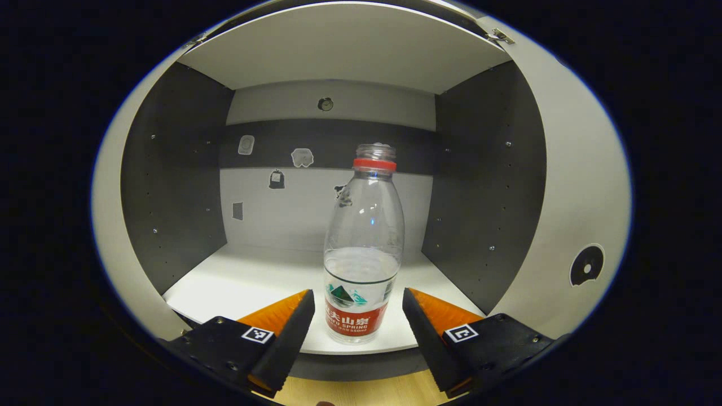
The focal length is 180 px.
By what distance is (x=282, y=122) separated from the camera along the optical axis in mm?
314

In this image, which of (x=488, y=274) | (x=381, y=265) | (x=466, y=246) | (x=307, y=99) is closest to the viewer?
(x=381, y=265)

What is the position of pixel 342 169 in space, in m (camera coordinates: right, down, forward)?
(-0.035, -0.084, 0.352)

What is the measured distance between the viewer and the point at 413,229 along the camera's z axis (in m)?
0.404

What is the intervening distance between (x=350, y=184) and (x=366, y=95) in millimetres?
315

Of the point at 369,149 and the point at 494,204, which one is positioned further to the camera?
the point at 494,204

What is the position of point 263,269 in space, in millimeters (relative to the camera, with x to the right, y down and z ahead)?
(-186, 137, 291)

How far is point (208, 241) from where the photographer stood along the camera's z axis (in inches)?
10.88

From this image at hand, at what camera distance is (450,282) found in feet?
0.921

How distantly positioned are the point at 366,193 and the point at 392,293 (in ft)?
0.750

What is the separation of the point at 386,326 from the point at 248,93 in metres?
0.572

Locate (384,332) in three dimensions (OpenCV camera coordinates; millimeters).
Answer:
(31, 180, 172)

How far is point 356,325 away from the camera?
0.422 feet

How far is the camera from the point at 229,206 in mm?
342

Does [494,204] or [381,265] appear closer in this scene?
[381,265]

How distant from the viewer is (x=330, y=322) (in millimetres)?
140

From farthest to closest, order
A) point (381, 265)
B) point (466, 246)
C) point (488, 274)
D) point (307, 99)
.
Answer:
point (307, 99)
point (466, 246)
point (488, 274)
point (381, 265)

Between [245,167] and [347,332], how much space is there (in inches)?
15.18

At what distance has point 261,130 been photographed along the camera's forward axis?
31.1 centimetres

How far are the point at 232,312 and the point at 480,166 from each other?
43.7 cm

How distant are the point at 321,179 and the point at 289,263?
20.5 cm

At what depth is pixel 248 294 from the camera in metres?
0.209

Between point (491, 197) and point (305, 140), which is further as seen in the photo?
point (305, 140)
